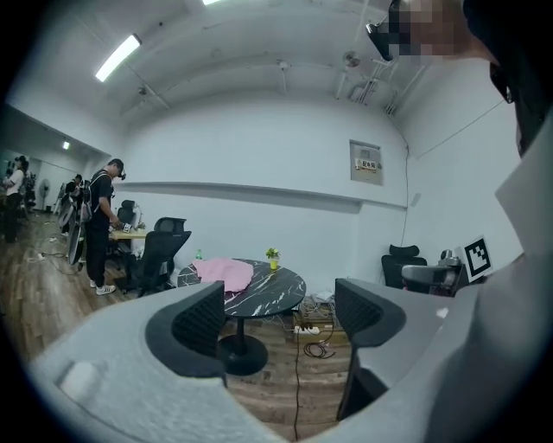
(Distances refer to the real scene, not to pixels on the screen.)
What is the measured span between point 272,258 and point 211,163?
4.435 ft

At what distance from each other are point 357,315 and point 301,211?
142.7 centimetres

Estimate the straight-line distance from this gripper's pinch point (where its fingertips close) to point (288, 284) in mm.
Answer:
747

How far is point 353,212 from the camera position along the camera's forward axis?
1418mm

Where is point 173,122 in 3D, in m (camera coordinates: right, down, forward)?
(-1.840, -1.684, 1.585)

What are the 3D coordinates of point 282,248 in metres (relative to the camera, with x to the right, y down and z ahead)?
(0.039, 0.339, 1.445)

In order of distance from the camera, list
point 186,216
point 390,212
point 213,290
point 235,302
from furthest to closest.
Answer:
point 186,216 → point 390,212 → point 235,302 → point 213,290

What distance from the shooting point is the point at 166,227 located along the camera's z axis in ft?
3.21

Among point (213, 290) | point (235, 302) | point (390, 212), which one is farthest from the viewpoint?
point (390, 212)

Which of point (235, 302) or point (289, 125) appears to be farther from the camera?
point (289, 125)

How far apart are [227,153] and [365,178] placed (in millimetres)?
1668

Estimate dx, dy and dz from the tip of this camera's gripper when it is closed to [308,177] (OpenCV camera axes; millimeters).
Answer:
(304, -488, 1220)

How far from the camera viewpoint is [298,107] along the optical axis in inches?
55.11

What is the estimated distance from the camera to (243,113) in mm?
1459

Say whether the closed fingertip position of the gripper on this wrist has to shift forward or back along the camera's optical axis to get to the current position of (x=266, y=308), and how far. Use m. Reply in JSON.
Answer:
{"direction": "forward", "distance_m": 0.378}

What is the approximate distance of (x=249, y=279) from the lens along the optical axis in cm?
74.0

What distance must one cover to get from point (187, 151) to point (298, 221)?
1.79 m

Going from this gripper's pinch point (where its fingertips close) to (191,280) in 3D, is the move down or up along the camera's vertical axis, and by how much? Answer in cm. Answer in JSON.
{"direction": "down", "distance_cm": 28.1}

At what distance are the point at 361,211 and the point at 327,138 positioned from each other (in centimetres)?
93.9

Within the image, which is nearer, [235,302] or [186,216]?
[235,302]

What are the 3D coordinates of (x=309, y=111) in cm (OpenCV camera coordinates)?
(40.3, -139.6, 138.4)

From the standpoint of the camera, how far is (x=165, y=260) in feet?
3.54

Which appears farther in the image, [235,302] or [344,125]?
[344,125]

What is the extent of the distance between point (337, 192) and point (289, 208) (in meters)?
0.56

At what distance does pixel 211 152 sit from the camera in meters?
1.46

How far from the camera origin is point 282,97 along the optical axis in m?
1.43

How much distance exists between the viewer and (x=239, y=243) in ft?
4.88
